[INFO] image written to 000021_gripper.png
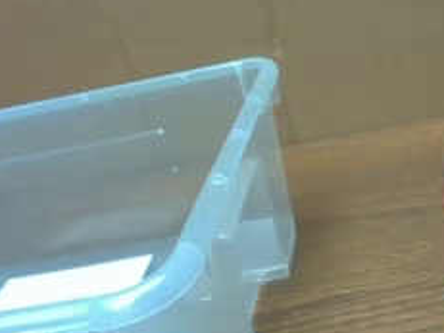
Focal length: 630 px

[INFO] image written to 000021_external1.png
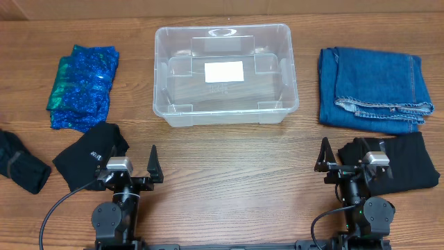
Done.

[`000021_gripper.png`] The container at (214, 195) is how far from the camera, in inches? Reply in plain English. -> Roughly 11.4 inches.
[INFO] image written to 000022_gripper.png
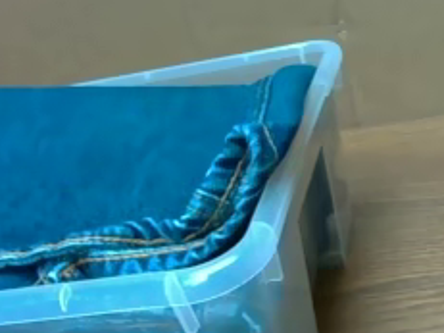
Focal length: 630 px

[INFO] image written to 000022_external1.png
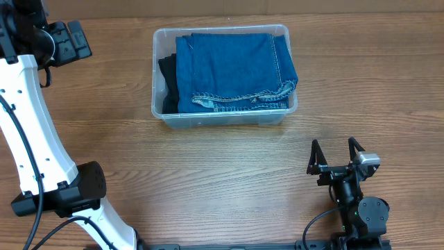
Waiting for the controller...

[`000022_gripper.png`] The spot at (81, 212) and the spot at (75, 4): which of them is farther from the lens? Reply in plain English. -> The spot at (75, 4) sits farther back.
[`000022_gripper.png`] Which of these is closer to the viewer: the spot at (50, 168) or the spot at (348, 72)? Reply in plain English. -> I'd say the spot at (50, 168).
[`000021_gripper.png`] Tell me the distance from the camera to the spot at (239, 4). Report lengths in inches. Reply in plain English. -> Depth: 23.7 inches.
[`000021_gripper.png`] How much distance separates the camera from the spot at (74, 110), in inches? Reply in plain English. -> The camera is 19.5 inches from the spot at (74, 110).
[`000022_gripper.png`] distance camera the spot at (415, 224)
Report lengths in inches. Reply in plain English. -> Somewhere near 17.4 inches.
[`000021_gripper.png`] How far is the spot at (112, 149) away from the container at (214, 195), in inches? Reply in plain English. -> That's roughly 9.1 inches.
